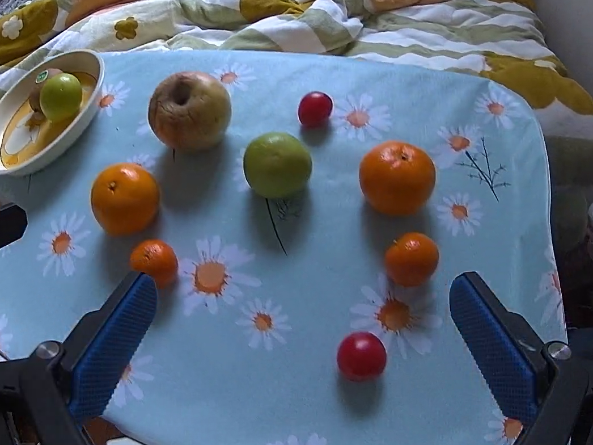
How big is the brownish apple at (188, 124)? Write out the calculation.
Real span ≈ 6.9 cm
Opposite edges: (187, 153), (191, 71)
Span in pixels = √((191 − 187)² + (153 − 71)²) = 82 px
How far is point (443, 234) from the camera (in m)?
0.25
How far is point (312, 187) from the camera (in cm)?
28.4
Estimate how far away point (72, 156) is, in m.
0.32
